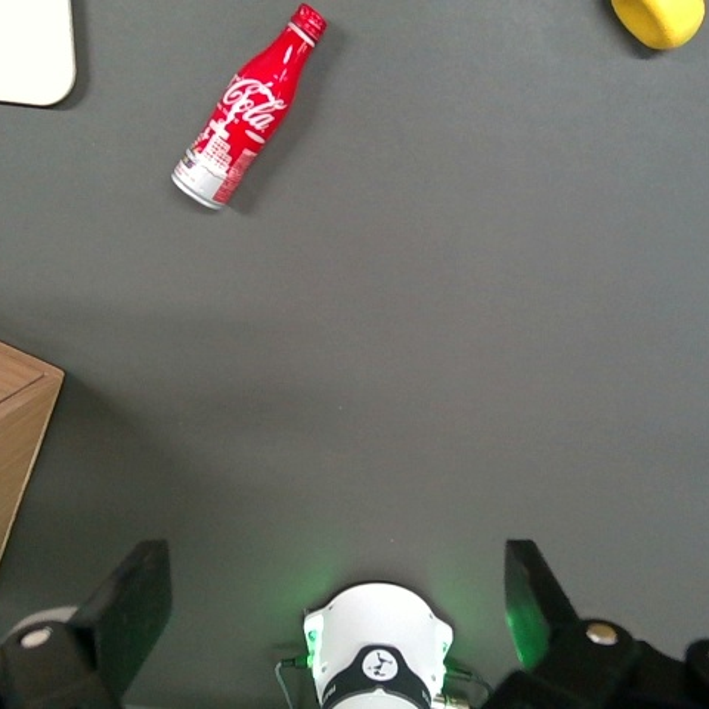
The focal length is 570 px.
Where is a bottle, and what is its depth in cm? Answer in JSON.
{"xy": [253, 104], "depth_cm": 47.4}
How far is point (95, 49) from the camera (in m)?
0.507
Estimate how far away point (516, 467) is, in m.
0.646
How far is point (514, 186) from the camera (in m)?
0.541
